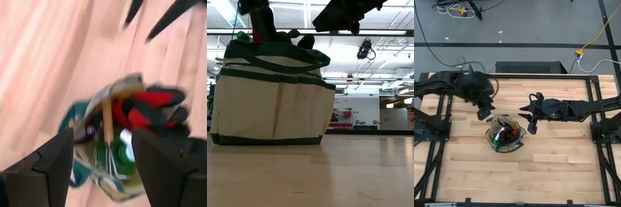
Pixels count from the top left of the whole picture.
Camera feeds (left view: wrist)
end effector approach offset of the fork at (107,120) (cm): 15.2
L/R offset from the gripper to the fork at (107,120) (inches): right by 0.7
